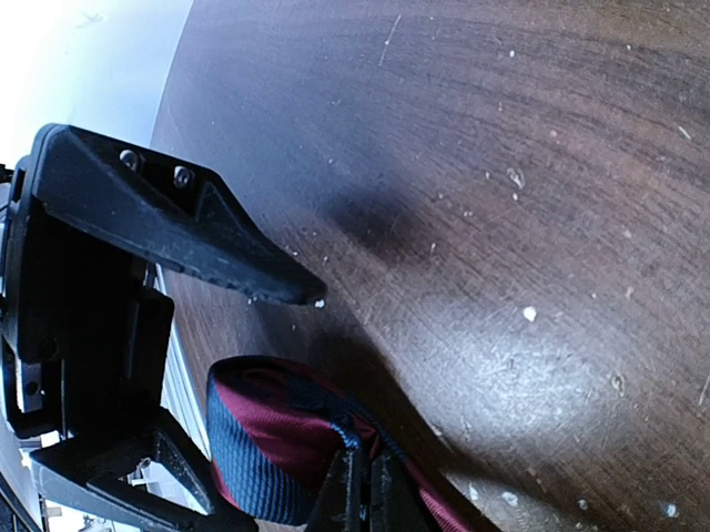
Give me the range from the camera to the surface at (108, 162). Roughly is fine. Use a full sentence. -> From the viewpoint of this photo, the surface at (108, 162) is 7 centimetres away.
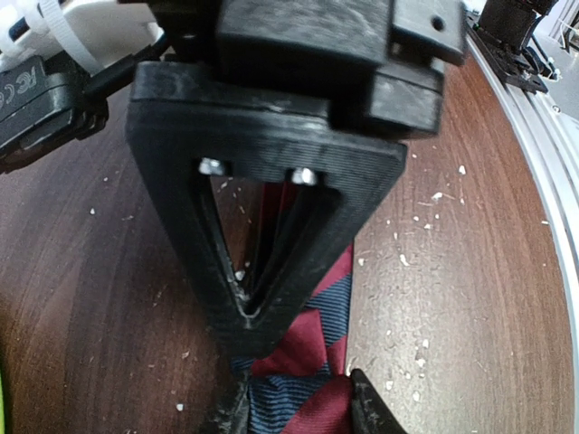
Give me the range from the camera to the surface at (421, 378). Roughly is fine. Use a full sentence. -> From the viewpoint of this photo, the surface at (421, 378) is 11 centimetres away.
